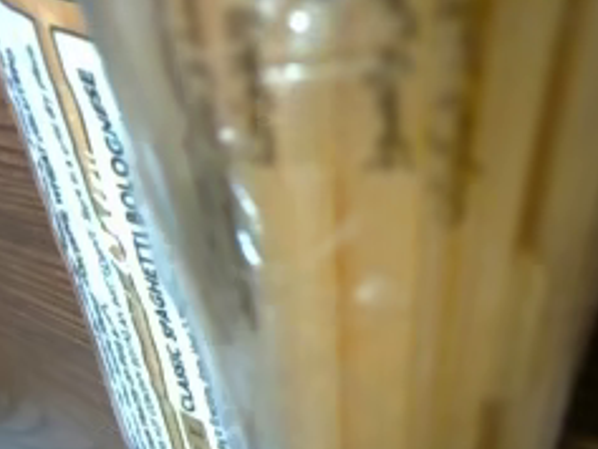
How far from the surface at 59,324 is the surface at 288,369? Give it in m.
0.175
What distance is the surface at 59,124 from the camera at? Give it in m.
0.148
From the camera, how far is the surface at 288,369? Give it in m.
0.057
What's the distance to the surface at 97,203 from the camera position? Give it in m.
0.153
Out of the surface at 59,324 and the surface at 293,281, which is closer in?
surface at 293,281
Depth reading at the surface at 480,326? Give it in m.
0.052
Distance from the surface at 59,124 to the surface at 97,203? Give it in m.
0.015
The surface at 483,76 — depth? Give it in m.
0.047
